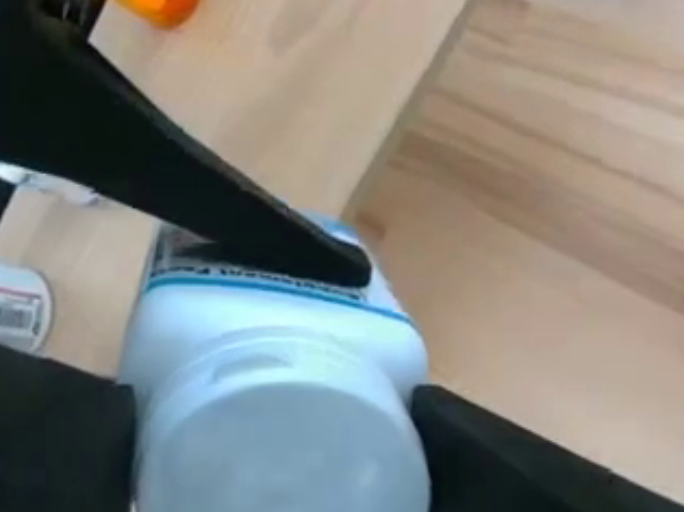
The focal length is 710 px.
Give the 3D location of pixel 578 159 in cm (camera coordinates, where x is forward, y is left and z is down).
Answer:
(41.4, -12.5, -5.2)

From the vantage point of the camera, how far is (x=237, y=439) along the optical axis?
0.275 ft

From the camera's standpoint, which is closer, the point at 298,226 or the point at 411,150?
the point at 298,226

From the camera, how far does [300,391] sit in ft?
0.276

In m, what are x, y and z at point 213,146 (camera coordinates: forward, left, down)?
(0.337, 0.062, -0.053)

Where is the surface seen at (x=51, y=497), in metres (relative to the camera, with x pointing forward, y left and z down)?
(0.064, 0.028, 0.024)

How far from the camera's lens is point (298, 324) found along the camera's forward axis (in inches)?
3.98

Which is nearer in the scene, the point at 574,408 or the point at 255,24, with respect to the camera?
the point at 255,24

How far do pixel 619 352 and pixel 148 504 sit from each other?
1.127 ft

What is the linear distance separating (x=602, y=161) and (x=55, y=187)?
288mm

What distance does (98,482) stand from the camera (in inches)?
3.02

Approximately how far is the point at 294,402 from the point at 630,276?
0.342 meters

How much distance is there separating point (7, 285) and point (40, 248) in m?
0.041

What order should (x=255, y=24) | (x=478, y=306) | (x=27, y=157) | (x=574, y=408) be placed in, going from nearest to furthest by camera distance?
(x=27, y=157), (x=255, y=24), (x=574, y=408), (x=478, y=306)

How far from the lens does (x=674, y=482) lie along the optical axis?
36.4 centimetres

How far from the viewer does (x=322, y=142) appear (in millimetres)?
313

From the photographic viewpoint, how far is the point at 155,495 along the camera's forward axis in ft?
0.275

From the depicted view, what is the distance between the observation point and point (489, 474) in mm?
84

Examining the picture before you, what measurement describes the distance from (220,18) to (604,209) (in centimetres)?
22.5

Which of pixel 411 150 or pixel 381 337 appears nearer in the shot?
pixel 381 337

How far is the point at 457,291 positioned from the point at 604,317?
7.8cm

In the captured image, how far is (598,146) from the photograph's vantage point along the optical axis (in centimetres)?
41.1

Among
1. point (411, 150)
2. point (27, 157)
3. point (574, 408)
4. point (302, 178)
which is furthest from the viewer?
point (411, 150)
